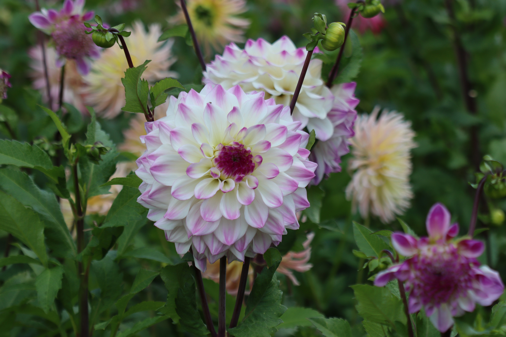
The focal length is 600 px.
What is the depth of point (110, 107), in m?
0.78
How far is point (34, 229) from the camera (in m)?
0.46
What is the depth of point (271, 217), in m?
0.40
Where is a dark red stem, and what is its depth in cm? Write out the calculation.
Pixel: (340, 50)
Endpoints: (328, 87), (354, 8)
Apparent size = √((354 − 328)² + (87 − 8)²) = 83 px
Physical size ≈ 6.9 cm
Distance = focal length × physical size / apparent size = 600 × 6.9 / 83 = 49.9 cm
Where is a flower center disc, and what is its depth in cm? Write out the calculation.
Pixel: (234, 161)
Endpoints: (214, 153), (254, 169)
Apparent size = √((254 − 214)² + (169 − 153)²) = 43 px
Physical size ≈ 2.9 cm
Distance = focal length × physical size / apparent size = 600 × 2.9 / 43 = 40.5 cm
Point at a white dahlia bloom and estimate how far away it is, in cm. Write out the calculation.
Pixel: (225, 173)
Endpoints: (204, 269), (240, 89)
Apparent size = √((240 − 204)² + (269 − 89)²) = 184 px
Physical size ≈ 12.5 cm
Distance = focal length × physical size / apparent size = 600 × 12.5 / 184 = 40.8 cm
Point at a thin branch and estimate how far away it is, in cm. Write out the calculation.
Pixel: (240, 293)
Endpoints: (230, 328), (248, 257)
Apparent size = √((248 − 230)² + (328 − 257)²) = 73 px
Physical size ≈ 5.5 cm
Distance = focal length × physical size / apparent size = 600 × 5.5 / 73 = 45.2 cm
